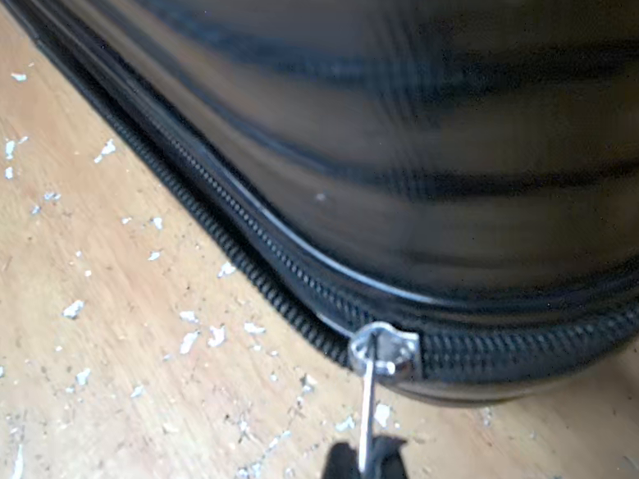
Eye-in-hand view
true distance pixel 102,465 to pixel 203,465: 4 centimetres
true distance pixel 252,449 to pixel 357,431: 4 centimetres
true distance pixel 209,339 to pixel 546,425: 13 centimetres
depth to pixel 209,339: 23 centimetres
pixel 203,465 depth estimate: 21 centimetres
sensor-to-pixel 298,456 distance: 20 centimetres
